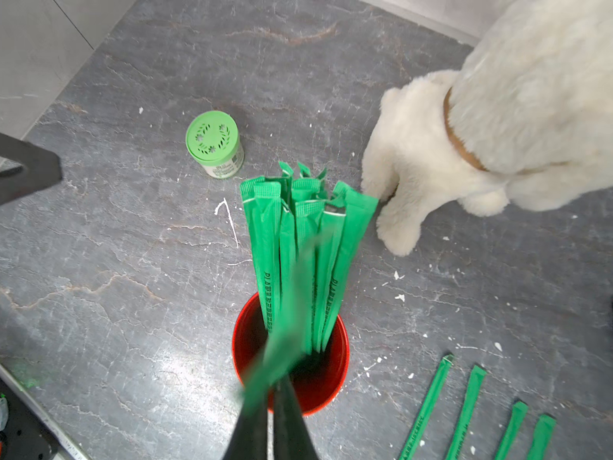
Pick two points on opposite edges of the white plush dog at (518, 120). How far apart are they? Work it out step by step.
Real span ≈ 12.2 cm
Endpoints: (490, 29), (546, 209)
Span in the image = √((546 − 490)² + (209 − 29)²) = 189 px
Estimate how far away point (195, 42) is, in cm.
42.5
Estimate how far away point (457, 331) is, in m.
0.300
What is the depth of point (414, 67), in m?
0.375
